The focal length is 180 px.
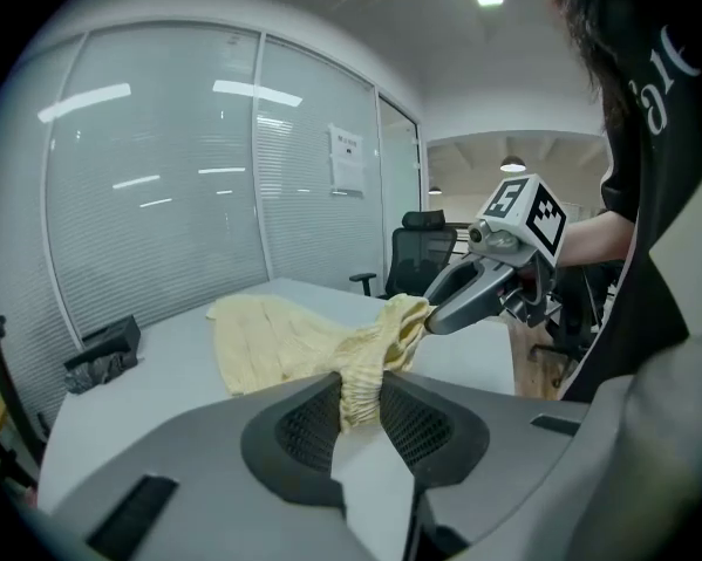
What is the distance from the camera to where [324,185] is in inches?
42.53

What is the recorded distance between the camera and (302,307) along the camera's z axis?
549mm

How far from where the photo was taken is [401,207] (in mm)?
1832

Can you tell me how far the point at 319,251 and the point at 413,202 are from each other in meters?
1.520

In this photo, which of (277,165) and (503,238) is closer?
(503,238)

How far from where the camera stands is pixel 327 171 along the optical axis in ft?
3.525

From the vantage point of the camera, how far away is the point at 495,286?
0.430ft

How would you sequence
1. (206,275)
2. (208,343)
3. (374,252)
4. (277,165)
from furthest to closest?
1. (374,252)
2. (277,165)
3. (206,275)
4. (208,343)

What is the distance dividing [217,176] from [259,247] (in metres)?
0.411

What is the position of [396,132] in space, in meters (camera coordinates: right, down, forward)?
(0.485, -1.622, 1.587)

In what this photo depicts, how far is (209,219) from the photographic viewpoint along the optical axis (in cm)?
67.3

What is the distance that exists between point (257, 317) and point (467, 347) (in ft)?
1.770

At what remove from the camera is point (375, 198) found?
1.462m

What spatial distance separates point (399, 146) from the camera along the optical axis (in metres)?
1.650

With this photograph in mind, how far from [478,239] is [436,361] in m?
0.239

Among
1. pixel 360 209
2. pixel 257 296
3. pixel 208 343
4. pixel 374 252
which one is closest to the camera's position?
pixel 208 343

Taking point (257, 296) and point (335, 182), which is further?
point (335, 182)

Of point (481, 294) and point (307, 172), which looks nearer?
point (481, 294)

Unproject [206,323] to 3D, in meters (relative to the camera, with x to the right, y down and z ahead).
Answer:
(-0.476, 0.139, 0.484)

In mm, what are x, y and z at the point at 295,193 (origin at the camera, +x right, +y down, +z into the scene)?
(-322, -508, 961)

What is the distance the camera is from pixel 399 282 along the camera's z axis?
4.440ft

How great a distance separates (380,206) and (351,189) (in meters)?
0.383

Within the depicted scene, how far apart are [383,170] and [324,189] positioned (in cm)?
72.4
